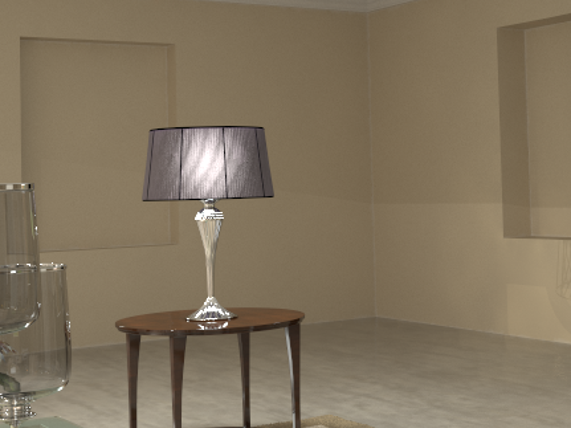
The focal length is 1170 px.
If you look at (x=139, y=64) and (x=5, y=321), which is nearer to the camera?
(x=5, y=321)

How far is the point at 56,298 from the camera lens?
2.59 metres

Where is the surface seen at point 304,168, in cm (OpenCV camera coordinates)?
(13, -32, 836)

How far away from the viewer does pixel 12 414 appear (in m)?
2.61

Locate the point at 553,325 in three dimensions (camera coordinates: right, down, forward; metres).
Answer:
(1.60, 0.67, 6.98)

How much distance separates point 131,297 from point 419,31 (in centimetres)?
264

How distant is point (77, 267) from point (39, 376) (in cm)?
508

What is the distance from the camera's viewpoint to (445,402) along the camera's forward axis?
523 cm

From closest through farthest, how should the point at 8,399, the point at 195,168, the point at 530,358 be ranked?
the point at 8,399, the point at 195,168, the point at 530,358

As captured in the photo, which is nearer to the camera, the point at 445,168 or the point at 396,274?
the point at 445,168

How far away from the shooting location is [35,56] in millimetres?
7565

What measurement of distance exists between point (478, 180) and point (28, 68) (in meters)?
2.96

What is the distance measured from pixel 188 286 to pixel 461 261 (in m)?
1.82

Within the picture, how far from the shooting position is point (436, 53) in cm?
788

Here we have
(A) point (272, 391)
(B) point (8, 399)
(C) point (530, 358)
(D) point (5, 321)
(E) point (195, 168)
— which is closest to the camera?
(D) point (5, 321)

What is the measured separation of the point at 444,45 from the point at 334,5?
1030mm

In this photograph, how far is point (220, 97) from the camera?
8.03 m

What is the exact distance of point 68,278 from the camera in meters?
7.54

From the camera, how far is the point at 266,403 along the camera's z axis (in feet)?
17.7

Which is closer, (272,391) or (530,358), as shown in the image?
(272,391)

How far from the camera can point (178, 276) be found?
311 inches

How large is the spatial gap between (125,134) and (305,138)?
1.29m

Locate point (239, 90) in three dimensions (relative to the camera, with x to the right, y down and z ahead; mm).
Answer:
(-317, -849, 8097)
